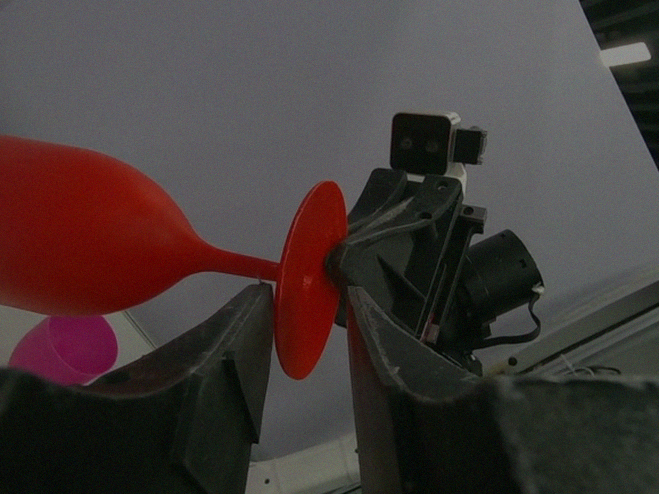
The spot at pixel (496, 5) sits 699 mm from the camera.
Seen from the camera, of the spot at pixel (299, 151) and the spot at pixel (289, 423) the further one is the spot at pixel (289, 423).
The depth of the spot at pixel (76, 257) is 150 mm.
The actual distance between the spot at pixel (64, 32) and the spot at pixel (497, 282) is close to 775 mm.
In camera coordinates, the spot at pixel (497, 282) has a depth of 321 mm.
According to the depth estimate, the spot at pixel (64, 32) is 709 mm from the camera.
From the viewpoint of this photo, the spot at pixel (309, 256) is 162 mm away.
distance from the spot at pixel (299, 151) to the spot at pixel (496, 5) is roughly 390 mm
